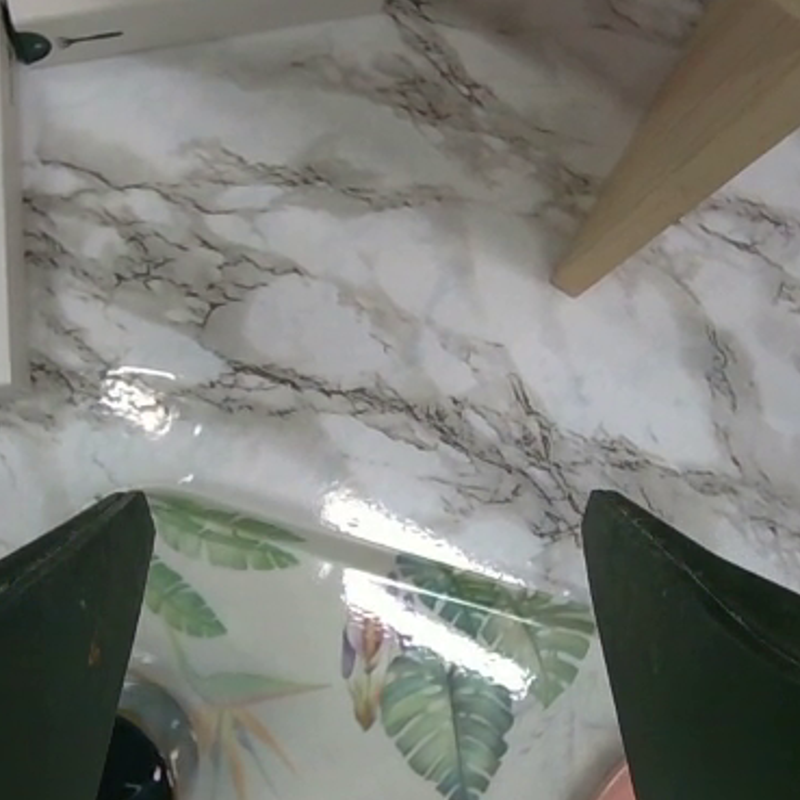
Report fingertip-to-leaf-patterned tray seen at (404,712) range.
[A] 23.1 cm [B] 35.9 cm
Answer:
[A]
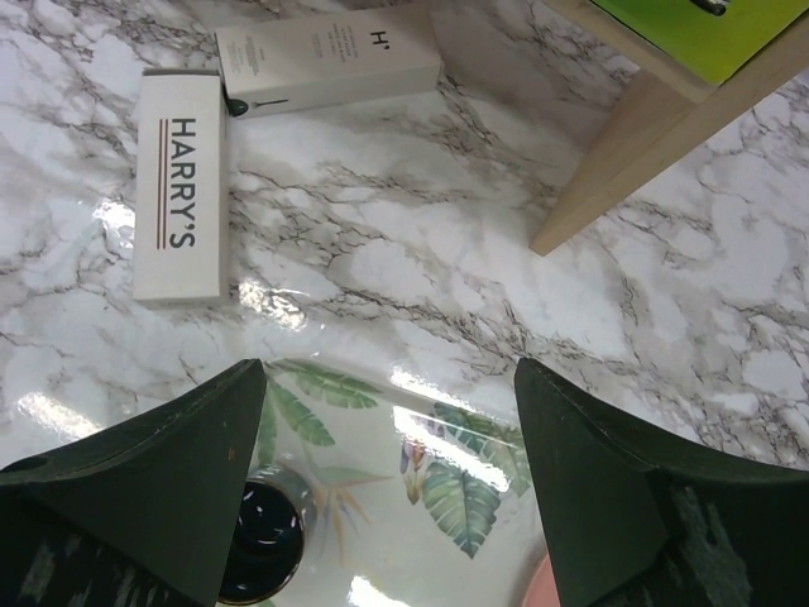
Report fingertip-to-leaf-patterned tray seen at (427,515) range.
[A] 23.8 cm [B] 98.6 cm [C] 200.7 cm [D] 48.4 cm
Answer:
[A]
